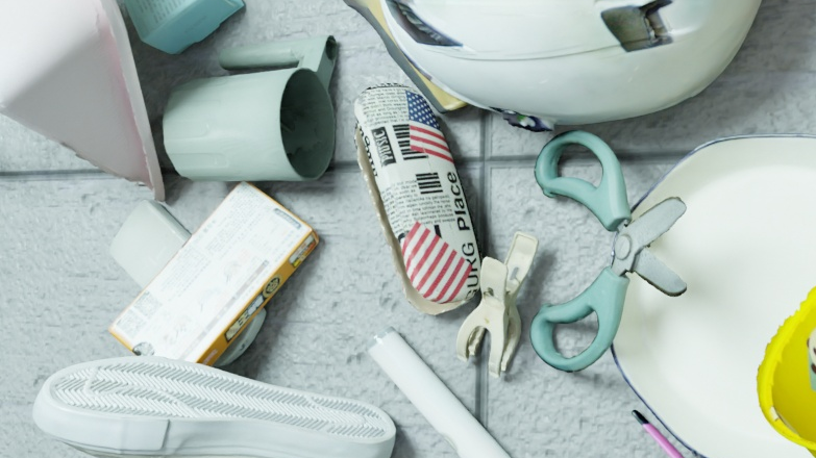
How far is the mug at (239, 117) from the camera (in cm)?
72.9
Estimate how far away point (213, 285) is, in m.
0.703
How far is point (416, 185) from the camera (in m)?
0.623
